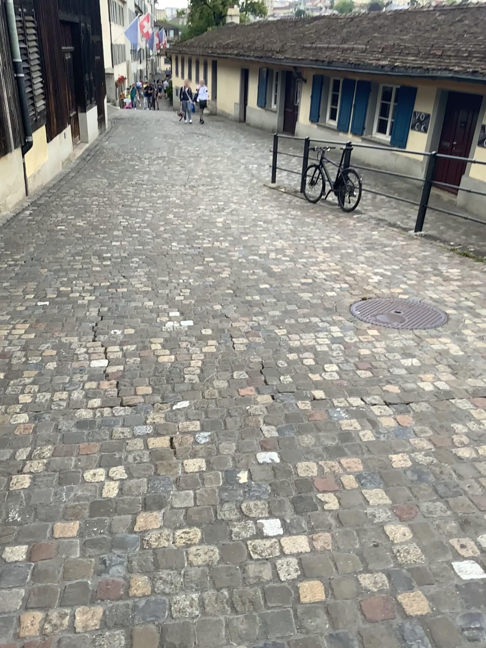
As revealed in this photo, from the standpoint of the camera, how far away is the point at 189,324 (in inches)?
151

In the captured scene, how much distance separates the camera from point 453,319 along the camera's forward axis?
4.04 m

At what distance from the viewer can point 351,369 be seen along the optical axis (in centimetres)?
318

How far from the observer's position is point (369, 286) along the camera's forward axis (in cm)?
469

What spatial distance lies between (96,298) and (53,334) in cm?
66

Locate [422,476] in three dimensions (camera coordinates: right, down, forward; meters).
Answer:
(0.75, 0.66, 2.23)

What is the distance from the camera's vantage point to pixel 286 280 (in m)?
4.69

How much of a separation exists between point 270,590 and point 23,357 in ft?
7.33

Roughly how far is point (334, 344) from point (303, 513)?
166 centimetres

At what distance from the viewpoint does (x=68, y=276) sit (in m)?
4.65

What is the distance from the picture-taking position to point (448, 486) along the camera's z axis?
2.17m

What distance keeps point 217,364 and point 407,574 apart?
1.72 meters

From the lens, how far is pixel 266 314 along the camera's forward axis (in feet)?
13.3

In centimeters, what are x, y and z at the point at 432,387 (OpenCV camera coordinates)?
(105, 39, 296)

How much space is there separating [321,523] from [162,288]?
2.83m

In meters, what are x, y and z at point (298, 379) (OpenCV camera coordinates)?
(0.32, 0.36, 3.06)

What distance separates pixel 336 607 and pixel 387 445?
0.92m

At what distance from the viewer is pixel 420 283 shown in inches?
192
